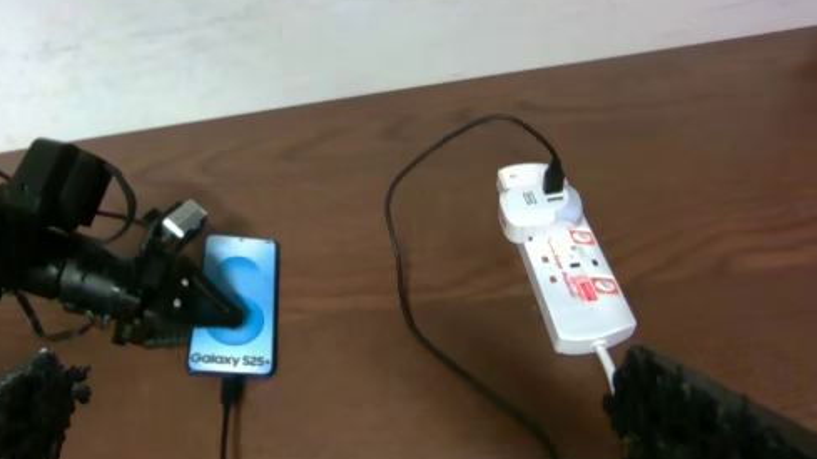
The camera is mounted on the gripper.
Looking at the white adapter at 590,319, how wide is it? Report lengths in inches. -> 2.6
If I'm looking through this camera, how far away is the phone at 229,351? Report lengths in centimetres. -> 48.5
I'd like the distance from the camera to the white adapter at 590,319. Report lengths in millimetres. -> 425
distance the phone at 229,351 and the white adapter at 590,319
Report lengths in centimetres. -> 30.4
